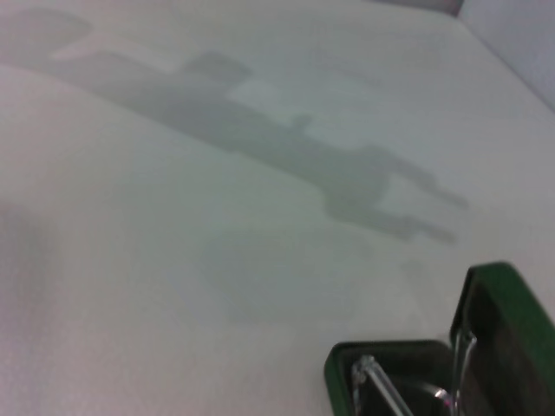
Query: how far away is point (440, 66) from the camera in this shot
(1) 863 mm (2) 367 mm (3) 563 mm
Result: 3
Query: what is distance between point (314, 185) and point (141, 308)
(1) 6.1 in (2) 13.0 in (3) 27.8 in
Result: 1
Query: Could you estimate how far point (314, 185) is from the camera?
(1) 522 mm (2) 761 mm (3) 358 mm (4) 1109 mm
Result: 3
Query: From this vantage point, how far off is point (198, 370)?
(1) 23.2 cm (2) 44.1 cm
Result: 1
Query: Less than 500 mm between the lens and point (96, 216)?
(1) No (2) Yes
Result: 2
